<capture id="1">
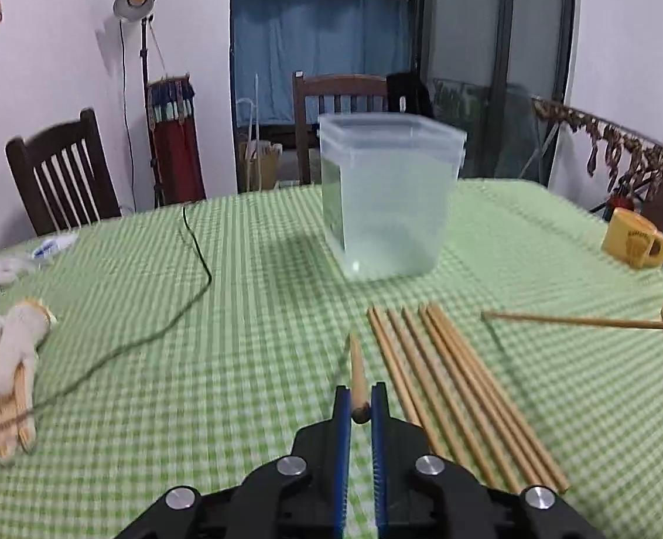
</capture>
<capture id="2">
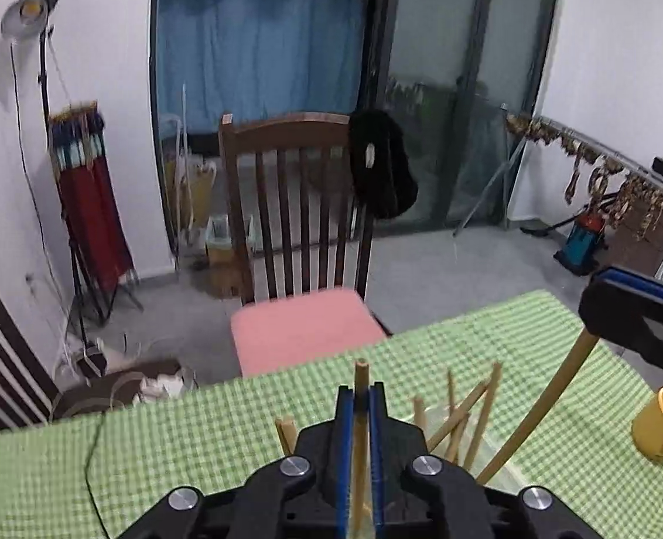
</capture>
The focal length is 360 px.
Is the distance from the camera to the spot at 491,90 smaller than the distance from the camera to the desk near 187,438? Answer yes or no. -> No
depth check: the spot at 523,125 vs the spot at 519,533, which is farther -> spot at 523,125
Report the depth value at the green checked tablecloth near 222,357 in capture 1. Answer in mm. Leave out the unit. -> 320
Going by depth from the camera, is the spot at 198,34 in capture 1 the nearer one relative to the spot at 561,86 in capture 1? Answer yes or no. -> Yes
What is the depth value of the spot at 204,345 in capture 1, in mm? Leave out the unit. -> 336
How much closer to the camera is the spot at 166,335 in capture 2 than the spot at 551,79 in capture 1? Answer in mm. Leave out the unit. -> 587
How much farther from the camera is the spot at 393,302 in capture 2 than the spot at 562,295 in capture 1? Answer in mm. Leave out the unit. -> 1362
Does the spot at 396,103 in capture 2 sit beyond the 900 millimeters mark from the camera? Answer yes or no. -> Yes
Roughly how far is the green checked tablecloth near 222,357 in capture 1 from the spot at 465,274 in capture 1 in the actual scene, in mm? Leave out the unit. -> 311
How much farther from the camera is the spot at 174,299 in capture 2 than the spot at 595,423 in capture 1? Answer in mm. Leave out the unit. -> 1442
